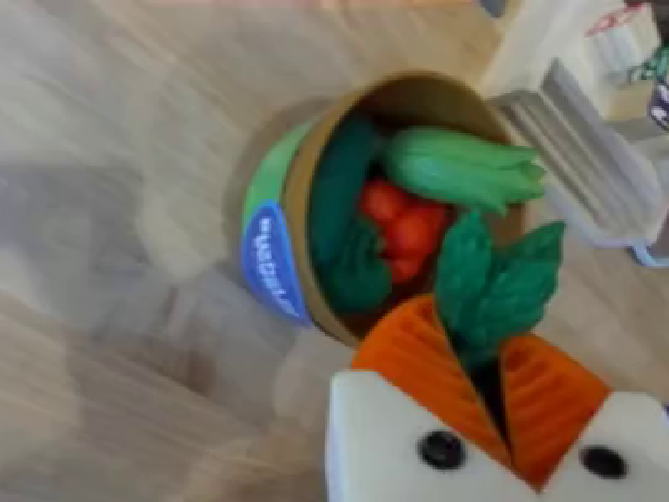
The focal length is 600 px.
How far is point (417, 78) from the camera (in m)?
0.279
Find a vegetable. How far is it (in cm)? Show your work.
Pixel: (457, 168)
Edges: (383, 151), (544, 188)
Size in the image = sqrt((544 - 383)**2 + (188 - 151)**2) = 165 px
Actual size ~ 8.2 cm
Depth = focal length * actual size / size in the image = 600 * 8.2 / 165 = 29.8 cm
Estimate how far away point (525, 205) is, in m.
0.324
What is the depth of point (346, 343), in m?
0.282
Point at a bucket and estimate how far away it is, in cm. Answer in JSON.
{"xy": [414, 98], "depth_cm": 30.2}
